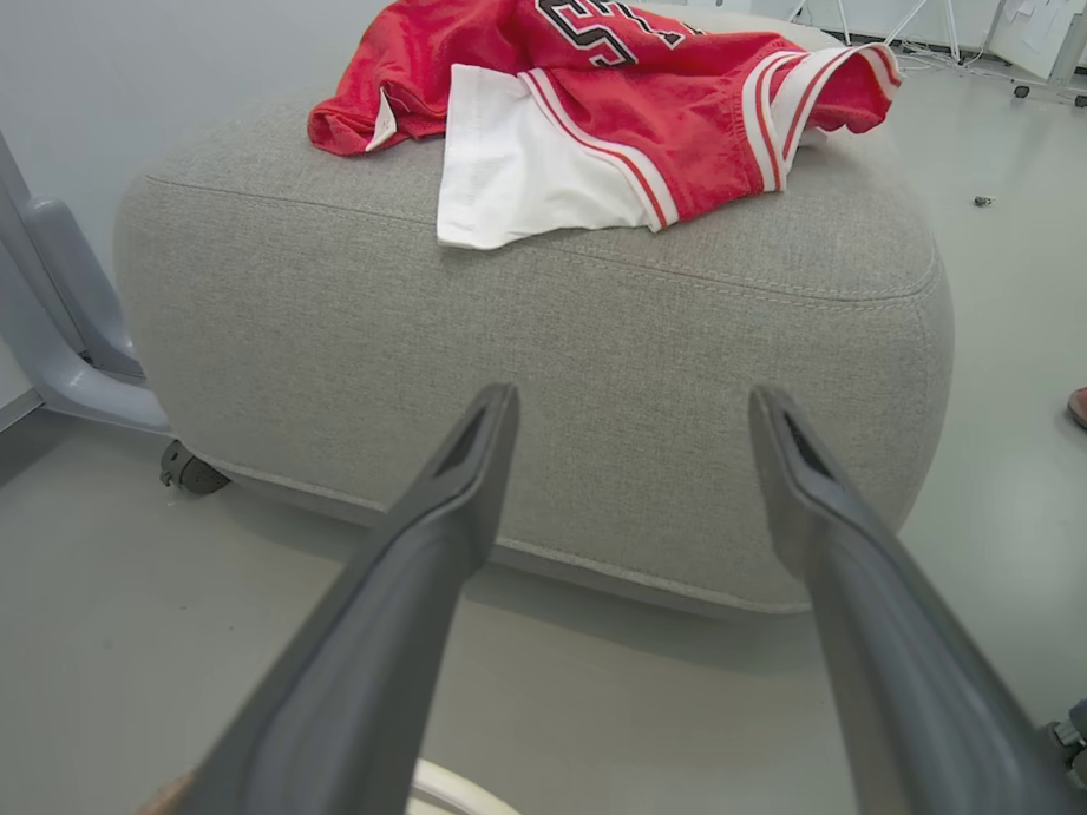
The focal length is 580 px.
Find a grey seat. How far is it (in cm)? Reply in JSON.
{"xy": [569, 319], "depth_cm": 30.2}
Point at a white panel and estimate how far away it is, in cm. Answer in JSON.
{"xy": [510, 171], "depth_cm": 32.5}
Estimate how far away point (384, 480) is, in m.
0.394
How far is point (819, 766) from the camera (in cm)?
40.9
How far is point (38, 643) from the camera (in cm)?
42.2
